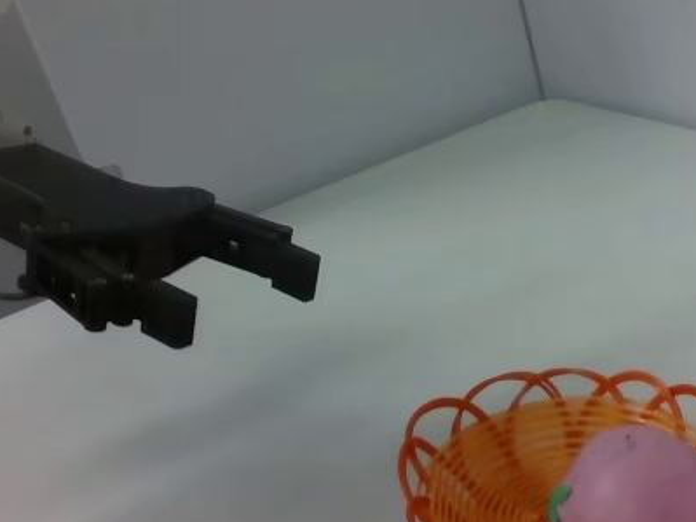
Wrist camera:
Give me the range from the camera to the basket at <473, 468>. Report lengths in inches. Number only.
16.3
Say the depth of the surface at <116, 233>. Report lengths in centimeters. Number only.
38.6
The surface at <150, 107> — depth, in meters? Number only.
0.854
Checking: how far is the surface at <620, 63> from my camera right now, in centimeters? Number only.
82.8
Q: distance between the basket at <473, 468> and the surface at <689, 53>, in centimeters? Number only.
44.6
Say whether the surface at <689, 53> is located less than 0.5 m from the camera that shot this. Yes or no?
No.
